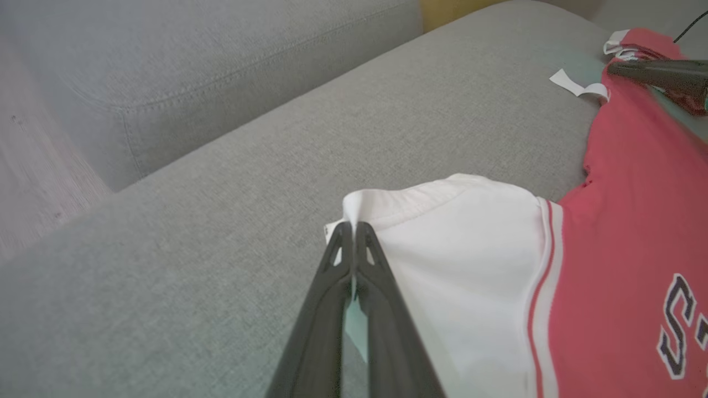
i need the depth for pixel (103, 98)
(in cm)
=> About 24.6 cm
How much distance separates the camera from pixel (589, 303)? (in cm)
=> About 13.8 cm
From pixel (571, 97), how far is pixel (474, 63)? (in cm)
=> About 11.1 cm
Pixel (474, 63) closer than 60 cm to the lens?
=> Yes
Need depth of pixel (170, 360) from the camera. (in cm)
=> About 12.3 cm
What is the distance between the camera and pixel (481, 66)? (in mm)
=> About 303 mm
